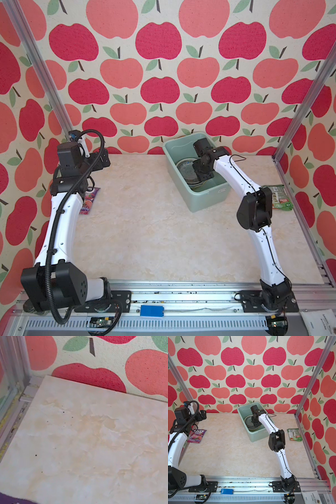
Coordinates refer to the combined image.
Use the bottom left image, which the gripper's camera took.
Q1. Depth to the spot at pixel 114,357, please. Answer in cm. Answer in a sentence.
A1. The spot at pixel 114,357 sits 50 centimeters from the camera.

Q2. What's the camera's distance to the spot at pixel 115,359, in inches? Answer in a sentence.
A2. The estimated depth of the spot at pixel 115,359 from the camera is 20 inches.

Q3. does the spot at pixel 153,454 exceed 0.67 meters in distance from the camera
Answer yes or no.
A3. No

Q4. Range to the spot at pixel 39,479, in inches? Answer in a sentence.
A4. The z-distance from the camera to the spot at pixel 39,479 is 18 inches.

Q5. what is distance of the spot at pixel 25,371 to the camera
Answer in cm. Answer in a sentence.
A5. Measured from the camera, the spot at pixel 25,371 is 58 centimeters away.

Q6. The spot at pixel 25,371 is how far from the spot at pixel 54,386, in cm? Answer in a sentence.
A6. From the spot at pixel 54,386 to the spot at pixel 25,371 it is 8 centimeters.

